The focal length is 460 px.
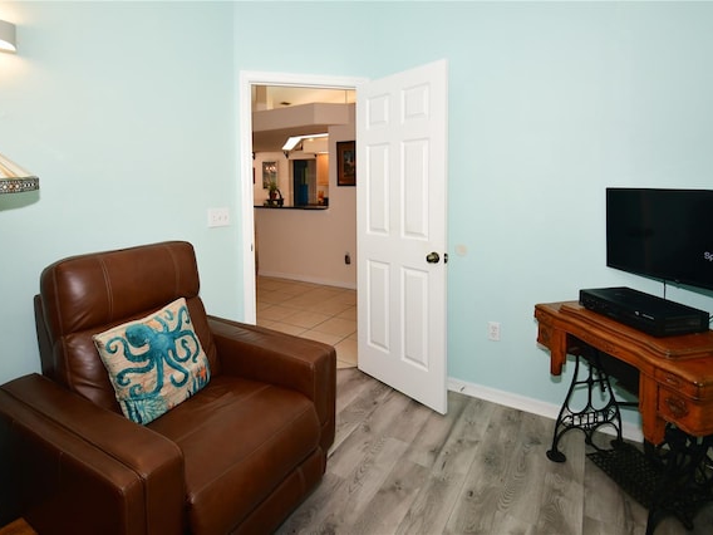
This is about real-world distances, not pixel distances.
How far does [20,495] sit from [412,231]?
6.96 ft

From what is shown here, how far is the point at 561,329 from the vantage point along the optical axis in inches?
84.1

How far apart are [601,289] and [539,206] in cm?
62

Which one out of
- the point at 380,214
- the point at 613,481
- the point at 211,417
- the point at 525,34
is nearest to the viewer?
the point at 211,417

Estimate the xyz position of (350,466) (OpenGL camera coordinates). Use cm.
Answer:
(-3, -95, -223)

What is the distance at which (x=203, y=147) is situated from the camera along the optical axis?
8.77 ft

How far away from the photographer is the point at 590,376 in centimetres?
228

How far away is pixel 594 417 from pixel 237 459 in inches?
75.1

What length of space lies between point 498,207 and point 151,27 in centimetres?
207

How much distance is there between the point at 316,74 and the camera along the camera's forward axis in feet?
9.84

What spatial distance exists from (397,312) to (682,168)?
168 cm

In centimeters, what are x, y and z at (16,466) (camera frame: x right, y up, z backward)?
(-109, -64, -152)

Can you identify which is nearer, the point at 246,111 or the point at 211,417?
the point at 211,417

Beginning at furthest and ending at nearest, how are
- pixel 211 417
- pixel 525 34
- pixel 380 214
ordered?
pixel 380 214
pixel 525 34
pixel 211 417

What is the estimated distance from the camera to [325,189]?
8.27m

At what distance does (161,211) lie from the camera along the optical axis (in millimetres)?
2449

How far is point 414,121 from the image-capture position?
266cm

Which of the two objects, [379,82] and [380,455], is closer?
[380,455]

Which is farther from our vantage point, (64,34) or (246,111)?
(246,111)

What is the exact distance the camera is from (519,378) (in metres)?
2.78

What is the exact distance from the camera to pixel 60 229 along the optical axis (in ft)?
6.58

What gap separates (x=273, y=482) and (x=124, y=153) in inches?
65.1

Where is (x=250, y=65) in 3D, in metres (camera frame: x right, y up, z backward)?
(-0.65, 1.24, -2.87)
